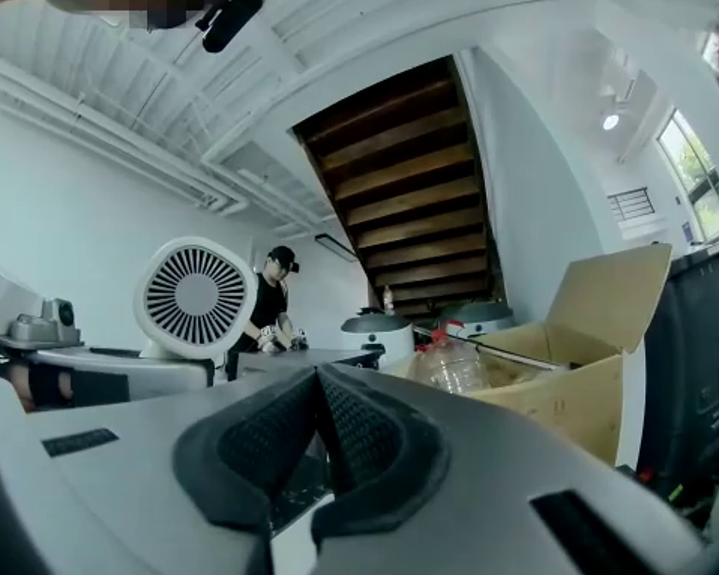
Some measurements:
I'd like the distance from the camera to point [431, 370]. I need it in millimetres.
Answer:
818 millimetres
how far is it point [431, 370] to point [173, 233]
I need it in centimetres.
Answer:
234.2 centimetres
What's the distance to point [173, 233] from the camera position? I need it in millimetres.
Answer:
1676 millimetres
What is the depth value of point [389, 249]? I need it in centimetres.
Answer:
228.4 centimetres
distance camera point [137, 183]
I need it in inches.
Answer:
51.9 inches
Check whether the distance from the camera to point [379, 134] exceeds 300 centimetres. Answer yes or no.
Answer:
no
